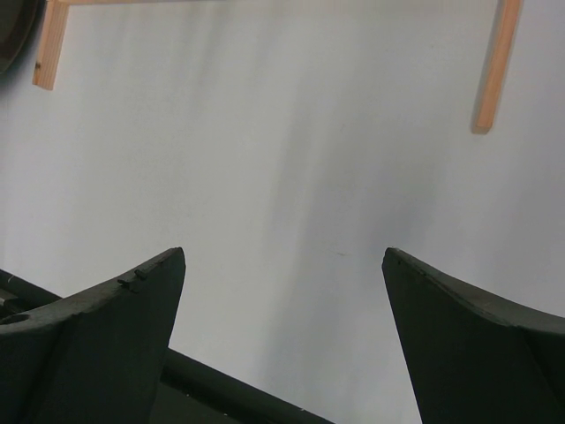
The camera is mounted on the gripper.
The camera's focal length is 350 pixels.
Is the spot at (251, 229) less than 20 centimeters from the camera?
No
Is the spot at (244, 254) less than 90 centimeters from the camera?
Yes
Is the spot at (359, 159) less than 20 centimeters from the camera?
No
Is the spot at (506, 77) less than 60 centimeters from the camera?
Yes
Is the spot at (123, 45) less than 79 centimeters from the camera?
Yes
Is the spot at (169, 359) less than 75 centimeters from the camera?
Yes
